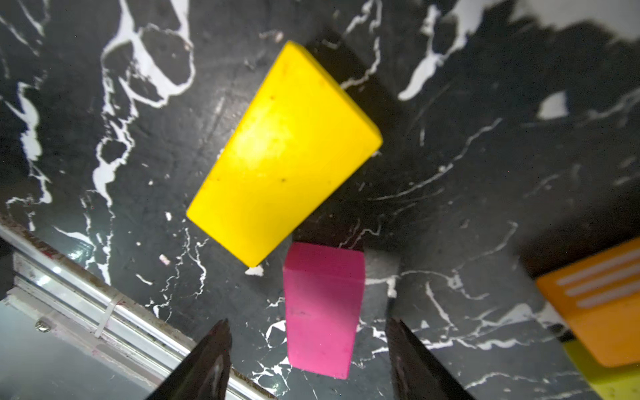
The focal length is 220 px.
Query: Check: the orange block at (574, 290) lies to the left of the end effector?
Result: No.
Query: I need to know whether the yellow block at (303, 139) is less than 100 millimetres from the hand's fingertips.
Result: Yes.
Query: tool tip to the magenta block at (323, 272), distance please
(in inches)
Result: About 1.3 inches straight-line.
